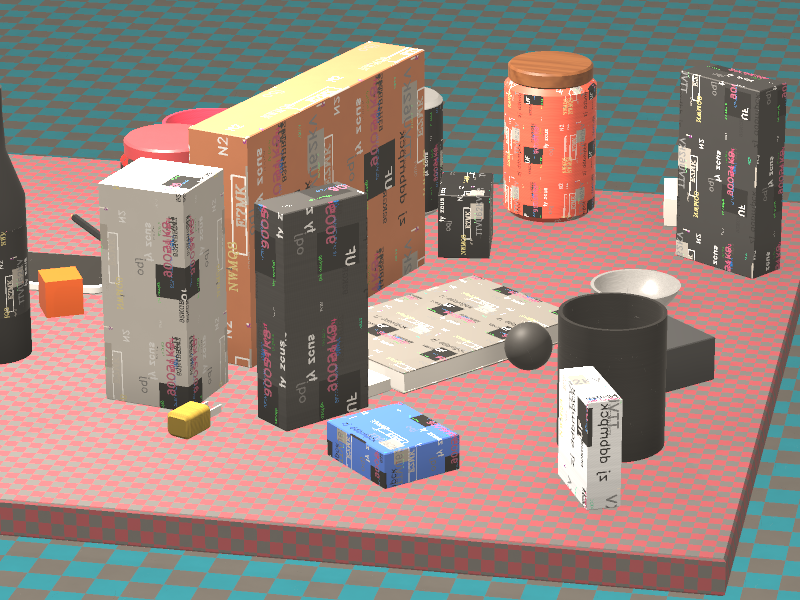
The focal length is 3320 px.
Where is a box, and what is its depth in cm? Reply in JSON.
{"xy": [163, 282], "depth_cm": 262.4}
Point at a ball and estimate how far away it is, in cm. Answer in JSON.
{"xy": [528, 346], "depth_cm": 271.5}
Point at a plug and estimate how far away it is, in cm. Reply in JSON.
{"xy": [191, 419], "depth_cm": 259.7}
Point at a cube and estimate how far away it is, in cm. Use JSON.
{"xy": [60, 292], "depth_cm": 285.2}
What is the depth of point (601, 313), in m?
2.600
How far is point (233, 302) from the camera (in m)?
2.733
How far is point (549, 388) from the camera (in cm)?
270.1
